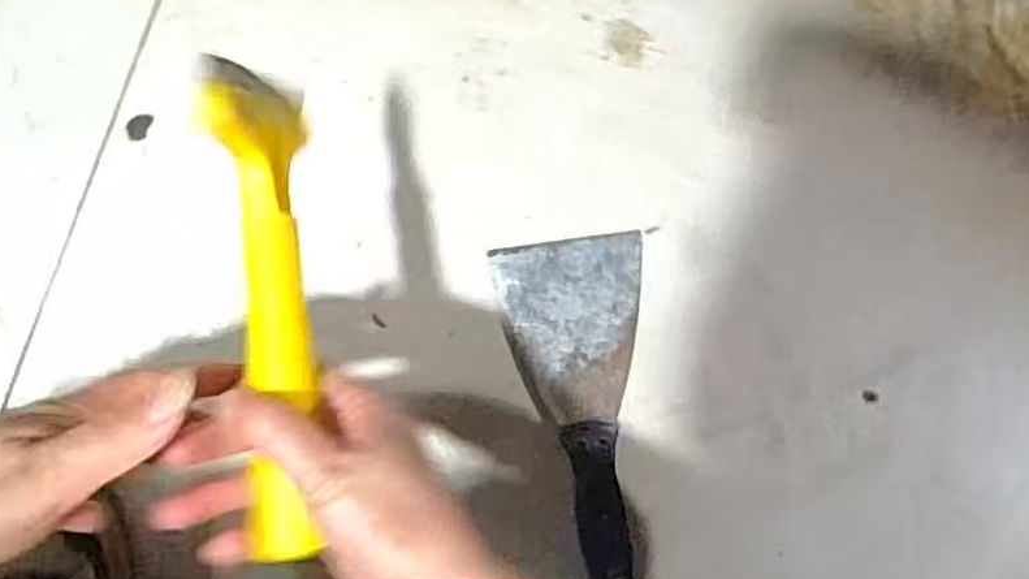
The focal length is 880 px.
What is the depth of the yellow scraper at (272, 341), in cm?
34.2
